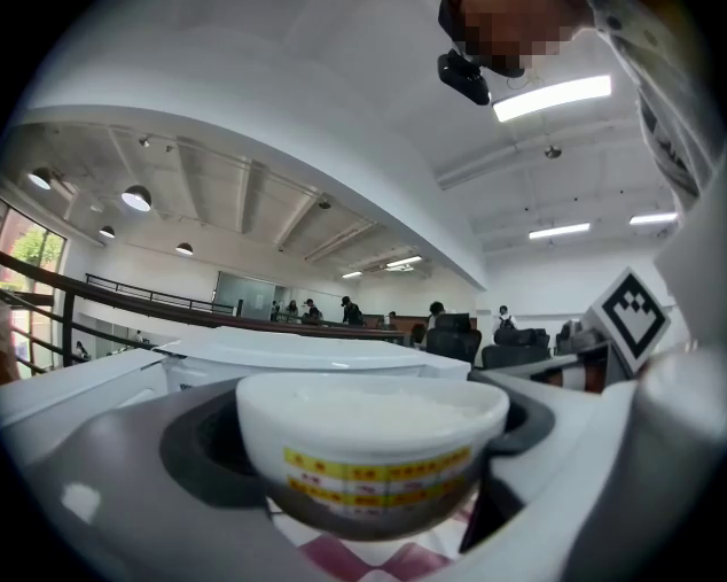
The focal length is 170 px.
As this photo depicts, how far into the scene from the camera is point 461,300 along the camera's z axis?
14.316 feet

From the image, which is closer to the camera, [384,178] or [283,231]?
[384,178]

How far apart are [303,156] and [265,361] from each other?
4.700 ft

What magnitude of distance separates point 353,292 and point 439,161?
441.5 cm

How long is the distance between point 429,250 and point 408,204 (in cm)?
74.7

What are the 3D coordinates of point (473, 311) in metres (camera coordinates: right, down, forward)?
(2.914, 0.553, 4.133)

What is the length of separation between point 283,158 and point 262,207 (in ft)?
11.634

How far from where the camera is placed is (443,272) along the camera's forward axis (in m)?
4.805

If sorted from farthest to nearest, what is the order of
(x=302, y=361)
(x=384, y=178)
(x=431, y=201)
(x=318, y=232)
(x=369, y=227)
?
(x=318, y=232), (x=369, y=227), (x=431, y=201), (x=384, y=178), (x=302, y=361)

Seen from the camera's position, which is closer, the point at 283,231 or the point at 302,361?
the point at 302,361

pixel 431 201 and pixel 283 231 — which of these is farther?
pixel 283 231

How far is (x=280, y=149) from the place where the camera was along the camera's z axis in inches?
37.05

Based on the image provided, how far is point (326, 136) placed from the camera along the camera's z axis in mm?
1181

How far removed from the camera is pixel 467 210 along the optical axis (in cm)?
308.4

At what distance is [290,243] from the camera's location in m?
5.262

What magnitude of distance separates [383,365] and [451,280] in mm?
5076

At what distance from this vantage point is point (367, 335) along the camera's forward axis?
1377mm

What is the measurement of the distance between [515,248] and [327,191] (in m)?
4.898

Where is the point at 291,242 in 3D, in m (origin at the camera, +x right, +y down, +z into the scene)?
(-2.316, -1.557, 5.255)

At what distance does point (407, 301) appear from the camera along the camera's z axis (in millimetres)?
5089

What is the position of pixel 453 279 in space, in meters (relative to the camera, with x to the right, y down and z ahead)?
(2.576, -0.329, 4.611)

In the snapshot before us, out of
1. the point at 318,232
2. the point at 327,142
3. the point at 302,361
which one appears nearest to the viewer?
the point at 302,361

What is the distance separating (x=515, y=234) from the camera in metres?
3.235
